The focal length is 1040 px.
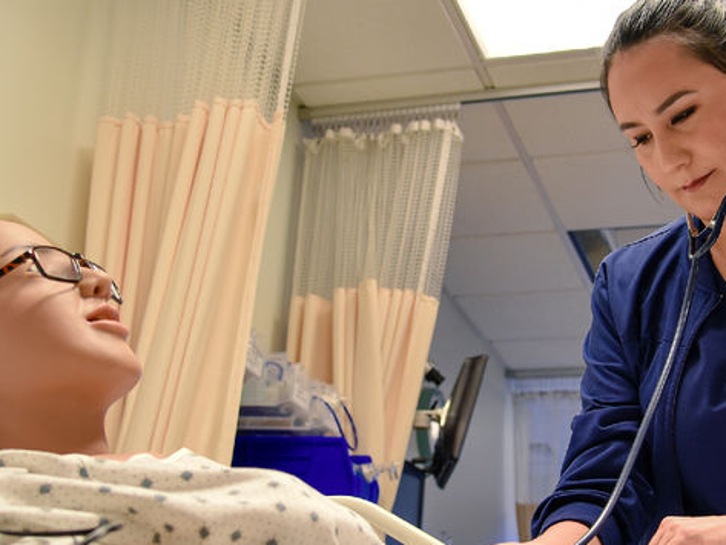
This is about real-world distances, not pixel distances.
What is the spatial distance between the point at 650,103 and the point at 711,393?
0.41 meters

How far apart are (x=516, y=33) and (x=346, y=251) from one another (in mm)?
960

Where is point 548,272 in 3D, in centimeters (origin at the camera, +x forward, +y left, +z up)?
(540, -98, 0)

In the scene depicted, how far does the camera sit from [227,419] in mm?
2438

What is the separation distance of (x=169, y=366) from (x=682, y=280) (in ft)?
4.37

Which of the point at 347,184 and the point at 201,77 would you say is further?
the point at 347,184

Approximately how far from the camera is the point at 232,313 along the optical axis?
2523 millimetres

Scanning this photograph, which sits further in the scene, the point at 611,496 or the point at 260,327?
the point at 260,327

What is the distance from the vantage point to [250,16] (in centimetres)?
277

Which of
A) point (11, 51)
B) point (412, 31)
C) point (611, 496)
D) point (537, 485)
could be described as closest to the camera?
point (611, 496)

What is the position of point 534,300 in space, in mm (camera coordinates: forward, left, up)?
(5840, -978, -157)

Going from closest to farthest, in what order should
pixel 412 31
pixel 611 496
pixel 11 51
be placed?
pixel 611 496 → pixel 11 51 → pixel 412 31

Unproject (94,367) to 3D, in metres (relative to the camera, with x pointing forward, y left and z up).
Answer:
(1.28, 0.32, -0.12)

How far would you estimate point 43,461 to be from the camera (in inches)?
39.7

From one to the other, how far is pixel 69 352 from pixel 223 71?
1576 mm

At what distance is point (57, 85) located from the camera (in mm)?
2709

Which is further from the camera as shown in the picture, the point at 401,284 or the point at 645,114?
the point at 401,284

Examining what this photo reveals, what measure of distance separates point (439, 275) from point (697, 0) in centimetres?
229

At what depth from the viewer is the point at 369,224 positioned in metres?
3.72

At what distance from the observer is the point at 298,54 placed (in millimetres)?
3741

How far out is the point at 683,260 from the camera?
146cm

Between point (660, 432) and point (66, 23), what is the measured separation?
2.00 metres

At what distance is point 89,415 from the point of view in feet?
4.22
